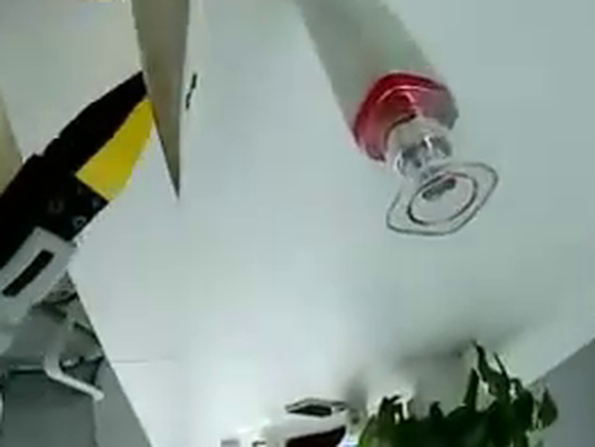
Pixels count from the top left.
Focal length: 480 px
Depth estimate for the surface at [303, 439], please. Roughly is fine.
53 inches
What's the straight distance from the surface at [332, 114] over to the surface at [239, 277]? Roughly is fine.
9 inches
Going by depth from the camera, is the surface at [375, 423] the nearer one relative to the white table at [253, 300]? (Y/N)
N
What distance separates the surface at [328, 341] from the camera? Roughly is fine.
28 inches
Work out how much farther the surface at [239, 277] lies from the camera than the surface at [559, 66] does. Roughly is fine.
7 inches
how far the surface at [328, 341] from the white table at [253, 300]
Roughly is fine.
8 inches
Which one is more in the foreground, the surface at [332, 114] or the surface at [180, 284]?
the surface at [332, 114]
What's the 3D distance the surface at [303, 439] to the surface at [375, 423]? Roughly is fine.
22 inches
